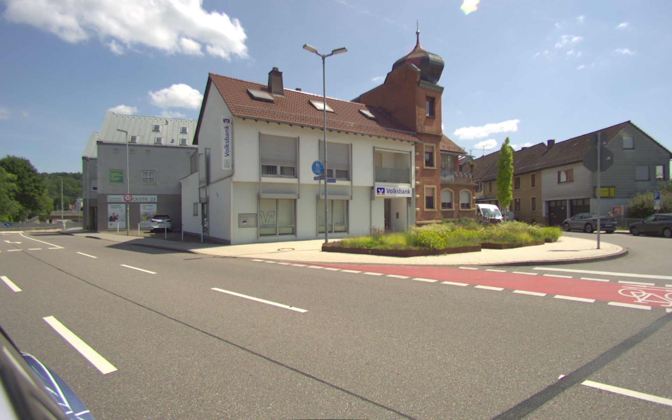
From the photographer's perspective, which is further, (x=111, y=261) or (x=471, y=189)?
(x=471, y=189)

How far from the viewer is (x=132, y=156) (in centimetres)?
3453

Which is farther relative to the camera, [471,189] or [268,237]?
[471,189]

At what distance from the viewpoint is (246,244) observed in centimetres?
1719

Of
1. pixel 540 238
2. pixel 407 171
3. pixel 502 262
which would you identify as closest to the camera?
pixel 502 262

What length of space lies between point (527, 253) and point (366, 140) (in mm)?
11628

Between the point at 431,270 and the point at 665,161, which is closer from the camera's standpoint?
the point at 431,270

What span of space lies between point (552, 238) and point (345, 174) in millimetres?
10912

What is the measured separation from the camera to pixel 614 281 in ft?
23.2

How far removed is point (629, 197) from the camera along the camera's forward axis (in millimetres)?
32455

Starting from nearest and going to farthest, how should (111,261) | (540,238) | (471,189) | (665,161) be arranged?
1. (111,261)
2. (540,238)
3. (471,189)
4. (665,161)

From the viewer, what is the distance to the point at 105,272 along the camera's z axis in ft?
32.8

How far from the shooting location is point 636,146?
107ft

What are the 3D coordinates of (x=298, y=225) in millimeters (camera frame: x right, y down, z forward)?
(-1734, 901, 18774)

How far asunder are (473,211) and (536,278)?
22.1 metres

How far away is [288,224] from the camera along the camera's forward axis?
748 inches

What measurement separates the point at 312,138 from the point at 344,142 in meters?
2.15

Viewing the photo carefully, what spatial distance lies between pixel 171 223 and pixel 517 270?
3391 centimetres

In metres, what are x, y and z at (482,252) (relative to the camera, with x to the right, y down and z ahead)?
(5.37, 1.50, 12.38)

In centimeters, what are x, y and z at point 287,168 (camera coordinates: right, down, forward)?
(-230, -205, 1846)

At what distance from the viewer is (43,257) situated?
14.2 m

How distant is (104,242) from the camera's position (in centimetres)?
2287

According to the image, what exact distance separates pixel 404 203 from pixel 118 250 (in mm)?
16817
